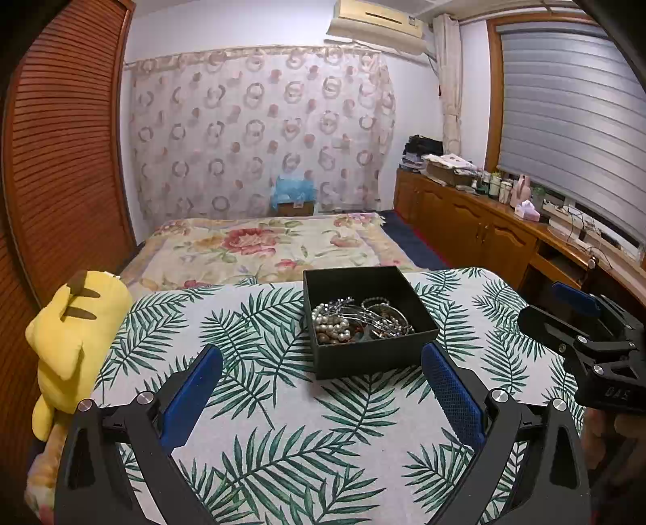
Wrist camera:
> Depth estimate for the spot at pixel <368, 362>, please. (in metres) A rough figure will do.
0.24m
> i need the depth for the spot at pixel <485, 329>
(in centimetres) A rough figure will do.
30cm
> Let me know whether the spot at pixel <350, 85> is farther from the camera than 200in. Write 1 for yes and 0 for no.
0
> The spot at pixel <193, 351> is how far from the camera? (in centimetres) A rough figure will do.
26cm
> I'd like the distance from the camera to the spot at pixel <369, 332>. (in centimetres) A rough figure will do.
29cm
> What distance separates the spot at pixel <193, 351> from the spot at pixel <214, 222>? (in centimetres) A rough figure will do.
123cm
